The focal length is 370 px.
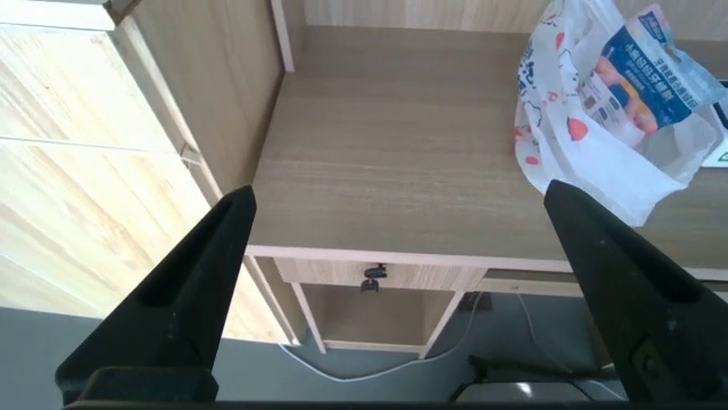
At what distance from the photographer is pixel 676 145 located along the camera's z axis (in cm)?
46.3

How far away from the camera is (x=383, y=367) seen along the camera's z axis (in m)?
1.010

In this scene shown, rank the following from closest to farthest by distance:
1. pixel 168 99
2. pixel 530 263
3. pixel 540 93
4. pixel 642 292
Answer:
pixel 642 292, pixel 168 99, pixel 530 263, pixel 540 93

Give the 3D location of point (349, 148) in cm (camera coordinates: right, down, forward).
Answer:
(-1.2, -8.9, 51.5)

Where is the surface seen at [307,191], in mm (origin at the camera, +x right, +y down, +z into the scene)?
(-63, -28, 475)

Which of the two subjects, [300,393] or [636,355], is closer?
[636,355]

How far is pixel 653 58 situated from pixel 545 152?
0.139 m

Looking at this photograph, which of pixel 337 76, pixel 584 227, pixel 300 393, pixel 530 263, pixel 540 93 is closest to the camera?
pixel 584 227

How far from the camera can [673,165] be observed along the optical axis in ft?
1.402

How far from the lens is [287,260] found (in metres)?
0.497

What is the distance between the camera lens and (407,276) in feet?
1.686

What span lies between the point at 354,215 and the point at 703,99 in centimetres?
36.8

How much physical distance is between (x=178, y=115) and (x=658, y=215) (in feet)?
1.808

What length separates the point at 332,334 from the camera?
0.946m

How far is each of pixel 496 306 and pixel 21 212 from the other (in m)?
1.066

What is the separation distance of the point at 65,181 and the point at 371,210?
1.148ft

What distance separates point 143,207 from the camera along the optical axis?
46.1 cm

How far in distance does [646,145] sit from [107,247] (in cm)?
78.2

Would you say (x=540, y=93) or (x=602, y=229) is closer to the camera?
(x=602, y=229)

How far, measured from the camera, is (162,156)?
371mm

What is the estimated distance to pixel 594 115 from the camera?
458 mm

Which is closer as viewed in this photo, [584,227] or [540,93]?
[584,227]

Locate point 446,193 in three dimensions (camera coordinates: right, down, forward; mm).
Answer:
(110, -26, 474)
